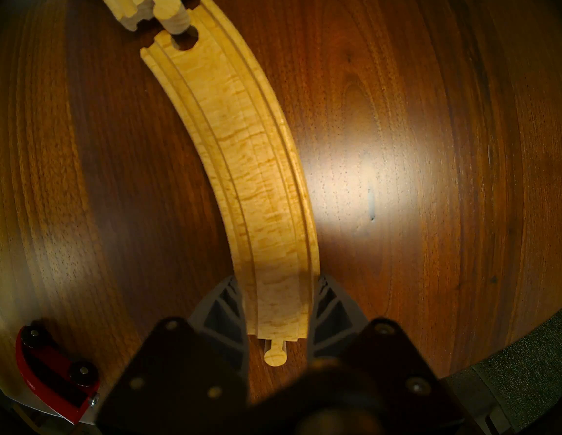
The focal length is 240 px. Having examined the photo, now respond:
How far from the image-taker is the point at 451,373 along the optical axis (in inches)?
5.60

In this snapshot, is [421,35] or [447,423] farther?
[421,35]

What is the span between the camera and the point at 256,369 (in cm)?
13.2

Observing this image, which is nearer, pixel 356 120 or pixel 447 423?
pixel 447 423

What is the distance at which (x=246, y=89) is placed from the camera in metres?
0.088

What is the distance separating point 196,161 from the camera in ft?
0.362

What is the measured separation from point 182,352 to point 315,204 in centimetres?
8.3

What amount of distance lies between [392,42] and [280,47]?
0.056 metres

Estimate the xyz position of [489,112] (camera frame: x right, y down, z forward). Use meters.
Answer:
(0.117, -0.058, 0.111)

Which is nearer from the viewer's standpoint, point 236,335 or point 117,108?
point 236,335

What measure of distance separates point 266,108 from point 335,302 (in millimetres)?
79

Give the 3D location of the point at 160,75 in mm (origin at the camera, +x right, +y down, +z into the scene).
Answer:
(-52, -62, 93)

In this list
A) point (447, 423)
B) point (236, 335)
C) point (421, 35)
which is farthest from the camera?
point (421, 35)

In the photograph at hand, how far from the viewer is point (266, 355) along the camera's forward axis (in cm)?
11.6

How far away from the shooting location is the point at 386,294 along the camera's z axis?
0.127 m

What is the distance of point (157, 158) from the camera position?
0.358 ft

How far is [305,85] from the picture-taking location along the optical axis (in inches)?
4.18

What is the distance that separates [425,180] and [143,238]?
0.148m

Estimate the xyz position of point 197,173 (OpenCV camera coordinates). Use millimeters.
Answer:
(-40, -21, 111)

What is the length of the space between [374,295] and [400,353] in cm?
6.7

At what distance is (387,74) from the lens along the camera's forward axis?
4.19 inches

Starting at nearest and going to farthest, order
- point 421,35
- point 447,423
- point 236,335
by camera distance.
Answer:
point 447,423
point 236,335
point 421,35

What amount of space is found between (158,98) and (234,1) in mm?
60
